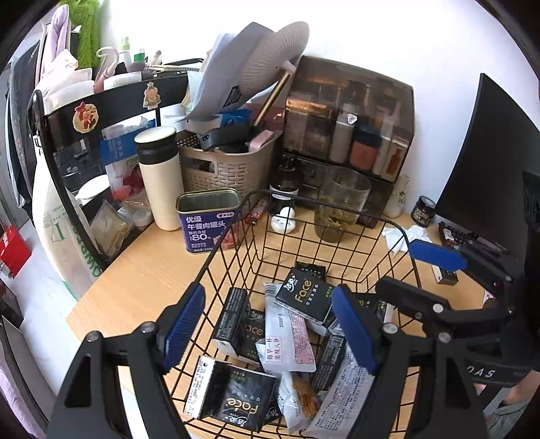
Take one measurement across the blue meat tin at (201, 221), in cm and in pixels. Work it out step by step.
Actual size ≈ 7.5 cm
Edge pixels: (180, 224), (232, 217)
Size in pixels = sqrt((232 - 180)^2 + (224 - 217)^2) = 52 px
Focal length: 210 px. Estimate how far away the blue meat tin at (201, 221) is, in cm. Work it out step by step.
Distance = focal length * actual size / size in pixels = 210 * 7.5 / 52 = 30.3 cm
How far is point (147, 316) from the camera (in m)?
0.228
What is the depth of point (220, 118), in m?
0.330
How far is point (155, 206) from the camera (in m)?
0.304
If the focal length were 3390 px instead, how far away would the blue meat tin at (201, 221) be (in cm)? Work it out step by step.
Distance = focal length * actual size / size in pixels = 3390 * 7.5 / 52 = 488.9 cm
